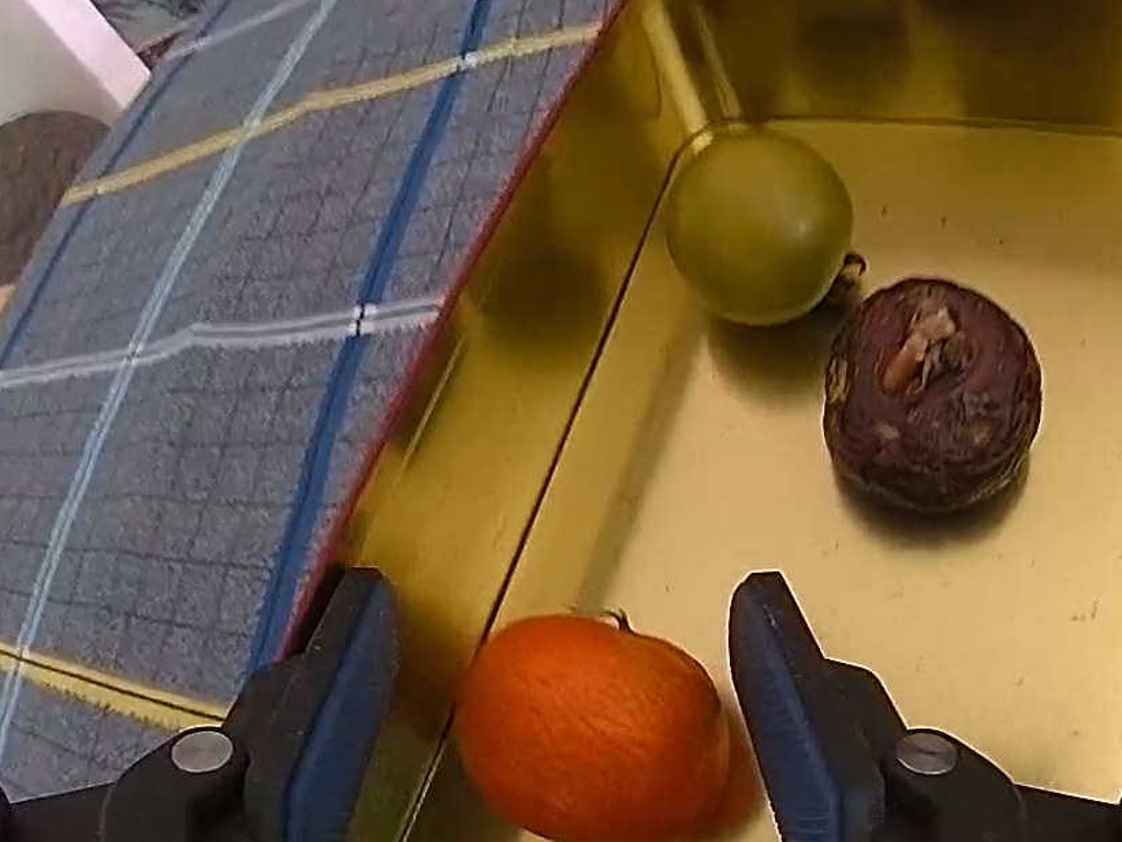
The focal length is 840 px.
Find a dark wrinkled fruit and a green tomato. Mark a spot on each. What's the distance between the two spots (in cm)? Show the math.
Dark wrinkled fruit: at (935, 394), depth ~ 12.2 cm
Green tomato: at (760, 226), depth ~ 14.6 cm
Difference across the image ~ 3.7 cm
Depth difference = 14.6 - 12.2 = 2.4 cm
Total distance = sqrt(difference across the image**2 + depth difference**2) = sqrt(3.7**2 + 2.4**2) = 4.4 cm
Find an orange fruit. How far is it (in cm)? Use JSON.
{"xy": [592, 729], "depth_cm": 10.9}
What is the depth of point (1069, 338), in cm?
13.9
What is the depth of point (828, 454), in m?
0.15
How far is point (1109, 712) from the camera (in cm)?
10.3
